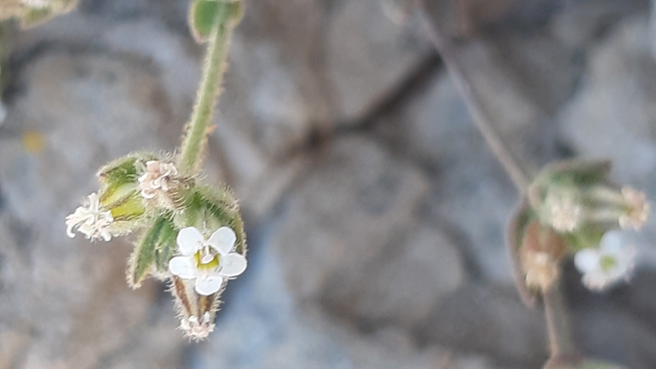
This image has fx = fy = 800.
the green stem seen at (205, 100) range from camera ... 6 centimetres
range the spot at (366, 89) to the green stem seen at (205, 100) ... 3 centimetres
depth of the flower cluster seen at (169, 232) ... 6 centimetres
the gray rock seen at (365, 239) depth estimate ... 8 centimetres
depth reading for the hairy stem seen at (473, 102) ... 7 centimetres
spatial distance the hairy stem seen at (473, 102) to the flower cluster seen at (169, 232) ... 3 centimetres
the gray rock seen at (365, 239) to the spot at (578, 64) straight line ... 3 centimetres
